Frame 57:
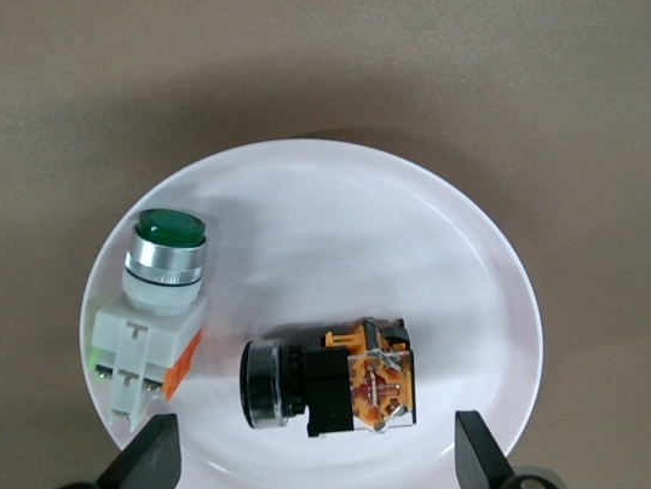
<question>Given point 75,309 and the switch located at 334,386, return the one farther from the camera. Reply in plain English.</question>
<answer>Point 75,309 is more distant.</answer>
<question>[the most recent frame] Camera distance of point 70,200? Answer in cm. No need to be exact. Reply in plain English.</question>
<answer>About 19 cm.</answer>
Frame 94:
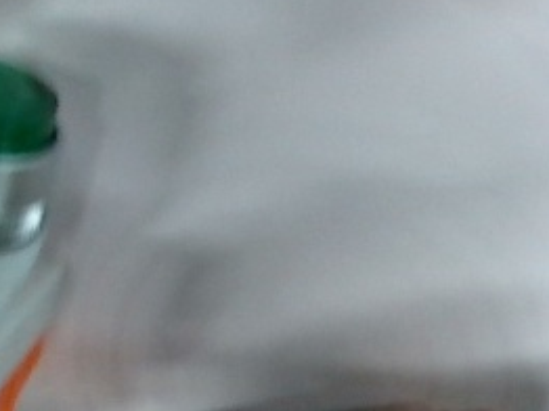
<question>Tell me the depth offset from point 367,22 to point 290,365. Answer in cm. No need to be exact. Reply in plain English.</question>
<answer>Around 3 cm deeper.</answer>
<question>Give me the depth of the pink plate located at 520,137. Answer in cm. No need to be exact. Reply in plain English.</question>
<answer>Its depth is about 13 cm.</answer>
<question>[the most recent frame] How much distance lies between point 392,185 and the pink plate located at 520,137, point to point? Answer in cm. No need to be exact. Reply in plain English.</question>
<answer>It's about 2 cm.</answer>
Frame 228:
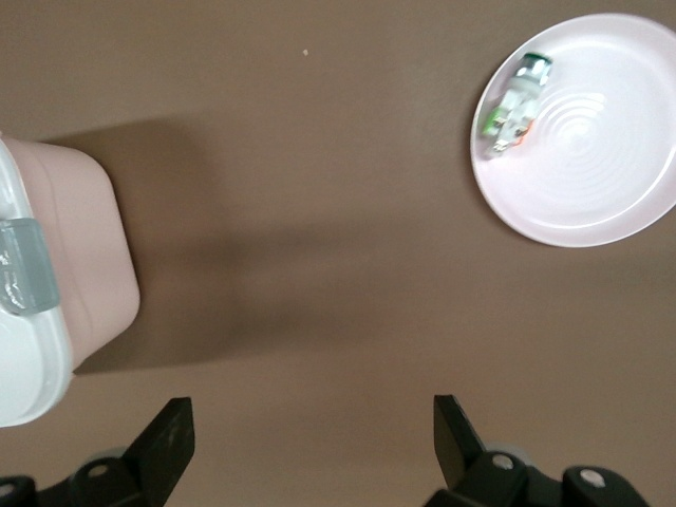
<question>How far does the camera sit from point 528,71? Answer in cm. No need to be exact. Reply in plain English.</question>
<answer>Point 528,71 sits about 32 cm away.</answer>
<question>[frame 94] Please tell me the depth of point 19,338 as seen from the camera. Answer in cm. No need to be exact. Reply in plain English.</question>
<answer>Somewhere near 14 cm.</answer>
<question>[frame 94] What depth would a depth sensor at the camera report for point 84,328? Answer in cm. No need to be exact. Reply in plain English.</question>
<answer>Maybe 16 cm.</answer>
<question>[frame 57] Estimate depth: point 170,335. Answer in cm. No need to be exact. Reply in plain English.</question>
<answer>It's 17 cm away.</answer>
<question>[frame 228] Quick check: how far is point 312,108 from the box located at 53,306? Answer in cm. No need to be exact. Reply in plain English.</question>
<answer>Looks like 26 cm.</answer>
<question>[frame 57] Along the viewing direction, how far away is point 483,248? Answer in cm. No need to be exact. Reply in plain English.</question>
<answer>18 cm.</answer>
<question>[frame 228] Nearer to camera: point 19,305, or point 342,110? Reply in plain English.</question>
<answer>It's point 19,305.</answer>
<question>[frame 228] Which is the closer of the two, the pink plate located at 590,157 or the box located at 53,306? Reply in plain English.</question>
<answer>The box is nearer the lens.</answer>
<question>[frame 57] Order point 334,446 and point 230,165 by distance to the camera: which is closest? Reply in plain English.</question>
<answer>Point 230,165 is nearer the lens.</answer>
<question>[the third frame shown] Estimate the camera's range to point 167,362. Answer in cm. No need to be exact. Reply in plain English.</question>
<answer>Somewhere near 45 cm.</answer>
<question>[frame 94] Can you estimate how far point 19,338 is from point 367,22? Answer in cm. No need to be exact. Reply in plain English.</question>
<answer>8 cm</answer>
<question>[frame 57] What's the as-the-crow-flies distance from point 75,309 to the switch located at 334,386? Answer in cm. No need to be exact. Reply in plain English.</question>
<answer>~12 cm</answer>
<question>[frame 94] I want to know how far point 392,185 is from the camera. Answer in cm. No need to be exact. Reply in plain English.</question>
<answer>Point 392,185 sits about 14 cm away.</answer>
